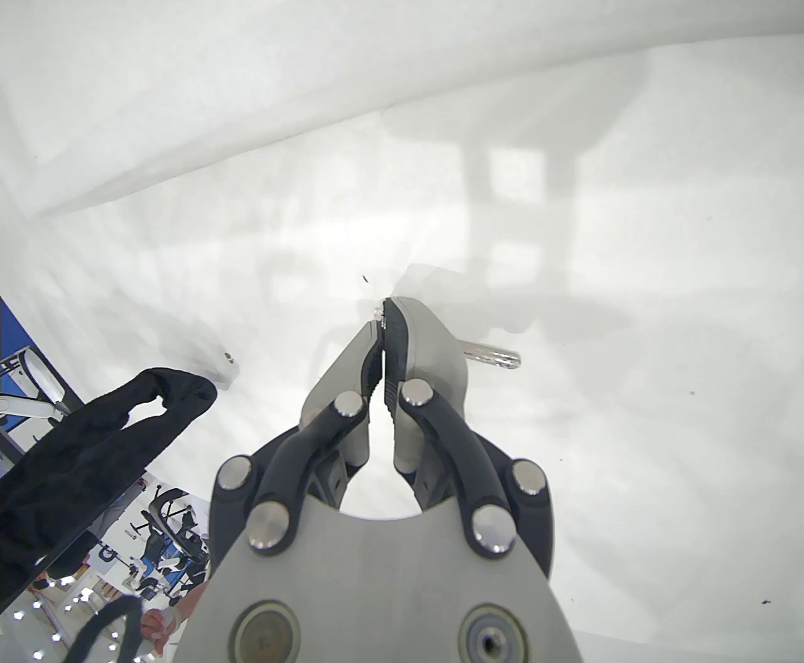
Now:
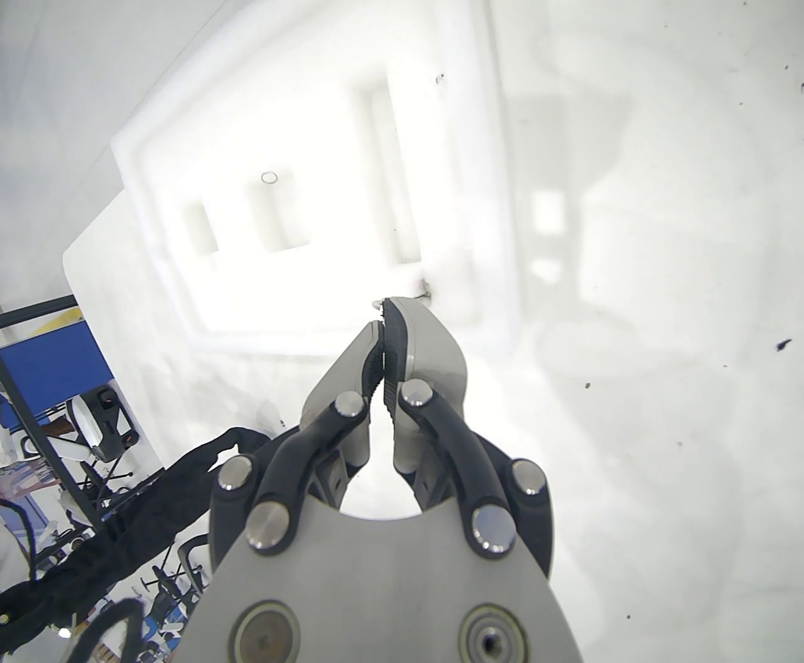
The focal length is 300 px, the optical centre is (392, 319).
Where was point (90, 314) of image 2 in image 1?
out of view
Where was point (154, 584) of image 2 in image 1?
[145, 527]
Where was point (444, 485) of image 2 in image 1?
on the gripper
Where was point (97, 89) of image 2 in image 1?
out of view
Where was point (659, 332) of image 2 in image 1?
out of view
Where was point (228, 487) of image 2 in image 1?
on the gripper
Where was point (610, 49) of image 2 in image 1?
out of view
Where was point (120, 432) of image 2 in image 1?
hidden
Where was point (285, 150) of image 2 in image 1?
out of view
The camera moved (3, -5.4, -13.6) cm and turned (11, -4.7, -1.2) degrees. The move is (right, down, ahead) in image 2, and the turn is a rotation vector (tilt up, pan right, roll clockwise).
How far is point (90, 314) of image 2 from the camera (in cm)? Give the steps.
Match in image 1: out of view, so can't triangulate
Estimated depth: about 51.0 cm
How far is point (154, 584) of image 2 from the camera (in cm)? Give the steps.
Match in image 1: (145, 527)
Lens distortion: too large to triangulate
Estimated depth: about 335.8 cm
